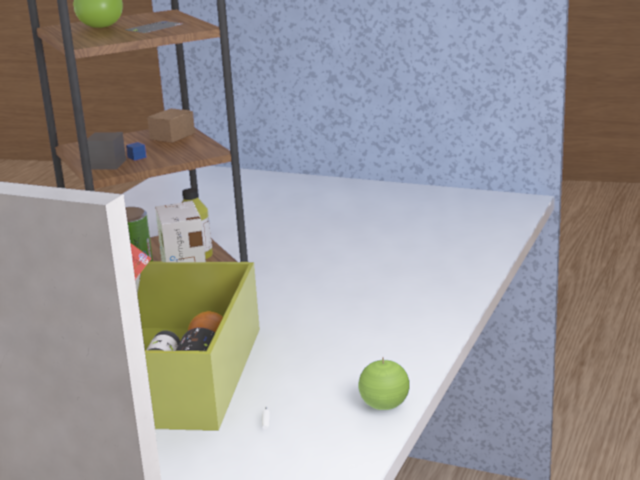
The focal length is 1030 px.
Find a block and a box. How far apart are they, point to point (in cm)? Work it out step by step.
Block: at (106, 150), depth ≈ 174.8 cm
Box: at (171, 125), depth ≈ 187.6 cm
Difference in the image plane ≈ 10.8 cm
Depth difference = 187.6 - 174.8 = 12.8 cm
Total distance = √(difference in the image plane² + depth difference²) = √(10.8² + 12.8²) = 16.7 cm
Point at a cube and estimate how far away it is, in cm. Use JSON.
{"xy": [136, 151], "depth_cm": 179.5}
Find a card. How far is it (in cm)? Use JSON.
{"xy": [154, 26], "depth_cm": 177.0}
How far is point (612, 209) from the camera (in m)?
4.063
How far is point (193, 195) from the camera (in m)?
1.898
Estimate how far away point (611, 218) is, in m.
3.977
